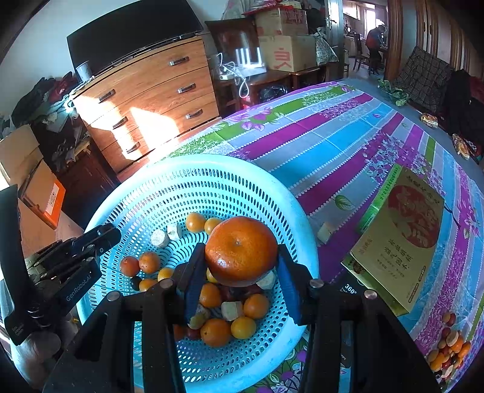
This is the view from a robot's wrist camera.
In reality, the large orange tangerine is 1.7 inches wide.
The 3D distance between the large orange tangerine near (242, 247) and the striped floral cloth near (332, 136) comes to 19.9 inches.
Between the pale chunk and the large orange tangerine, the more distant from the lens is the pale chunk.
